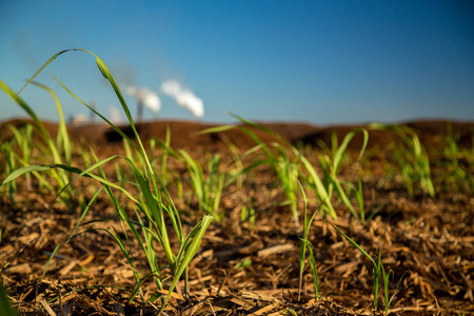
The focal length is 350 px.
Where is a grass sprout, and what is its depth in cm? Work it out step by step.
Location: (411, 159)
Edge pixels: (394, 125), (432, 197)
Size in pixels = √((432 − 394)² + (197 − 125)²) = 81 px
Real size ≈ 38.0 cm
Distance from the camera = focal length × real size ÷ size in pixels = 350 × 38.0 ÷ 81 = 164.2 cm
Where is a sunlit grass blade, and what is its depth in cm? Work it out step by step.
Location: (373, 264)
Edge pixels: (332, 224), (376, 309)
Size in pixels = √((376 − 332)² + (309 − 224)²) = 96 px
Real size ≈ 18.9 cm
Distance from the camera = focal length × real size ÷ size in pixels = 350 × 18.9 ÷ 96 = 68.9 cm
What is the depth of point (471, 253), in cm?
104.5
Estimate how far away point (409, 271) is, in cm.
94.1
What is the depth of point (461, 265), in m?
0.990
